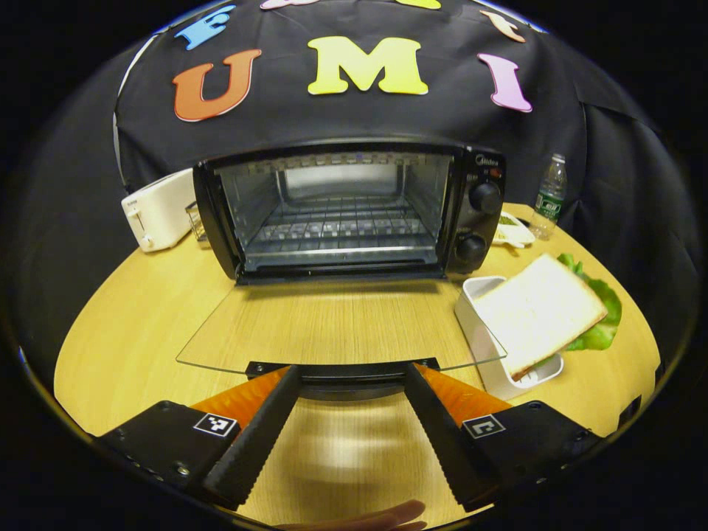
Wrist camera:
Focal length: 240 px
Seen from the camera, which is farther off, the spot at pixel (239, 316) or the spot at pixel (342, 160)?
the spot at pixel (239, 316)
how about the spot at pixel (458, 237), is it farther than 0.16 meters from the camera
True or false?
true
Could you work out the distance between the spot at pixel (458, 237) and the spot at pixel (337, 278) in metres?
0.143 meters
